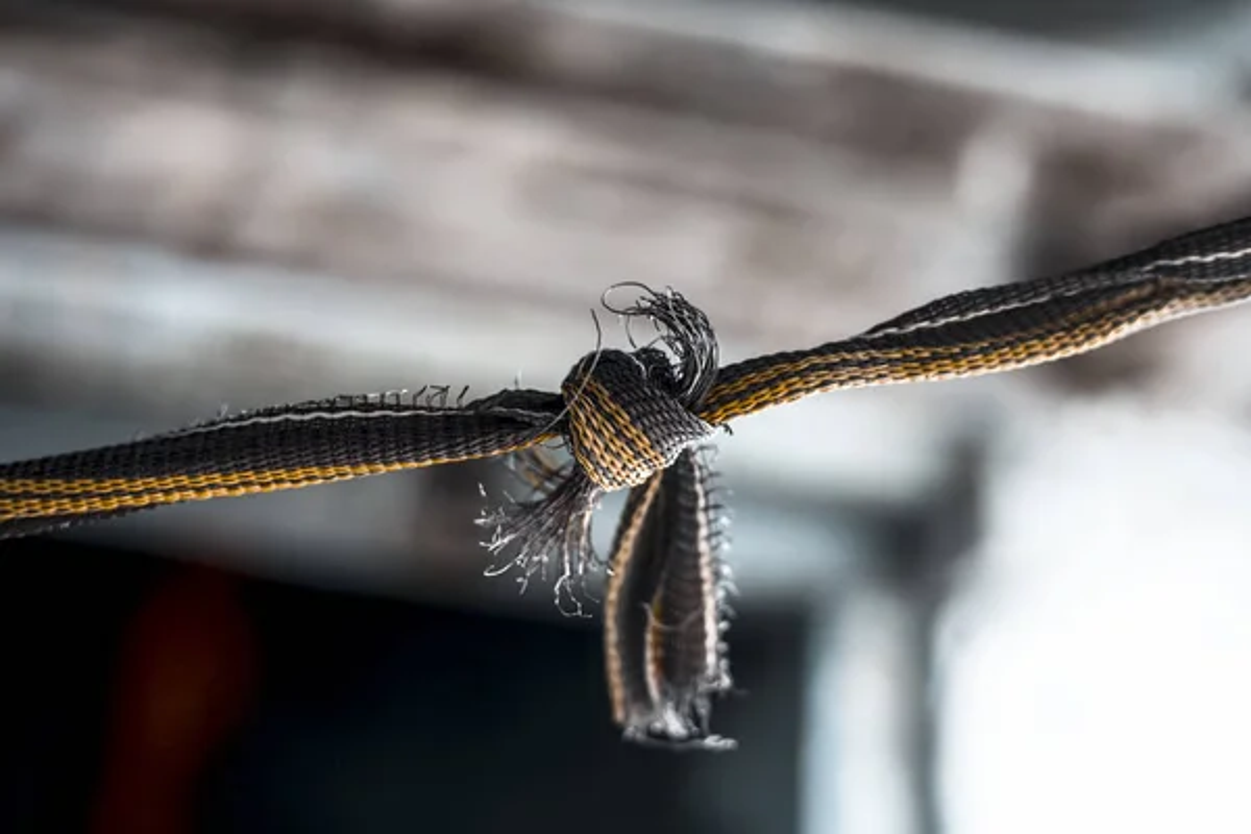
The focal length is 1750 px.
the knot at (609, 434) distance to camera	314 mm
